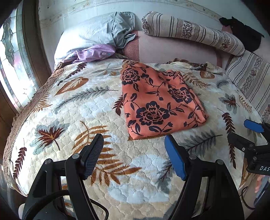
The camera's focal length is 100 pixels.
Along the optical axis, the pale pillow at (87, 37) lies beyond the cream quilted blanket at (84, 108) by 8.6 inches.
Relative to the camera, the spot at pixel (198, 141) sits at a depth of 8.9 inches.
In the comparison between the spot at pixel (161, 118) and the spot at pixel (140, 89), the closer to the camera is the spot at pixel (161, 118).
